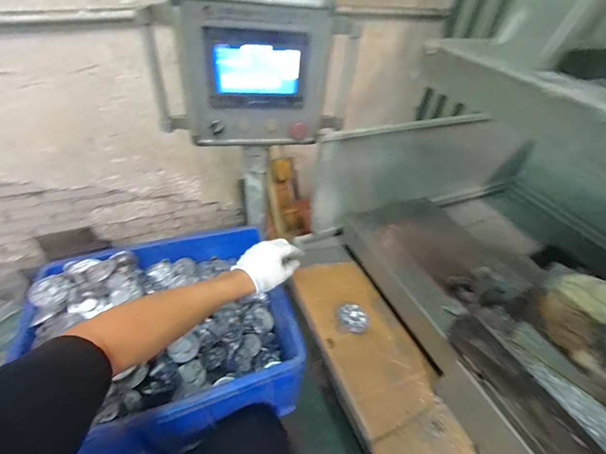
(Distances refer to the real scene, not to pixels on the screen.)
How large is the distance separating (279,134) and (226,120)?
0.393ft

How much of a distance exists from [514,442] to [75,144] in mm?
1573

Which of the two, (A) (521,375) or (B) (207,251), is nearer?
(A) (521,375)

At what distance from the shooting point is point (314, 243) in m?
0.796

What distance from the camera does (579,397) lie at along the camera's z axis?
13.74 inches

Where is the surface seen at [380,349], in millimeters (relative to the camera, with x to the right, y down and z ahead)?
(146, 231, 578)

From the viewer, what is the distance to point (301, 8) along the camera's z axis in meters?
0.560

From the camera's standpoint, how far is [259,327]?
2.648 ft

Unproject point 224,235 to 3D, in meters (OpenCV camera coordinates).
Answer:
(-0.220, 0.025, 0.859)

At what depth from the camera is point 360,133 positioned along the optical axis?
2.194 ft

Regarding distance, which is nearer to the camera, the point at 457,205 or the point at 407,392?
the point at 407,392

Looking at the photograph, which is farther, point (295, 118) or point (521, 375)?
point (295, 118)

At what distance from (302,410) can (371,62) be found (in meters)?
1.599

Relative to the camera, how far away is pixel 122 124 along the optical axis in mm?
1236

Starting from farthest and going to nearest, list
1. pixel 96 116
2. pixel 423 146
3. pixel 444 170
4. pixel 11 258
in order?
pixel 11 258, pixel 96 116, pixel 444 170, pixel 423 146

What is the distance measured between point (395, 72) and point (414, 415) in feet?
5.182

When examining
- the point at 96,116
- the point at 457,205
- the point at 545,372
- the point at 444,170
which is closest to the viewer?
the point at 545,372

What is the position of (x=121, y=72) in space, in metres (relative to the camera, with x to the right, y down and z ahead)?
(-0.665, -0.566, 1.119)

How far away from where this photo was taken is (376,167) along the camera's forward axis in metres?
0.791

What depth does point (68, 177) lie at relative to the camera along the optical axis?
1292 mm

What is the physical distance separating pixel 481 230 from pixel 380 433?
69.6 centimetres

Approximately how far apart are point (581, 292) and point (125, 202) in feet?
5.439

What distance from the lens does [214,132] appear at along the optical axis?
2.150ft
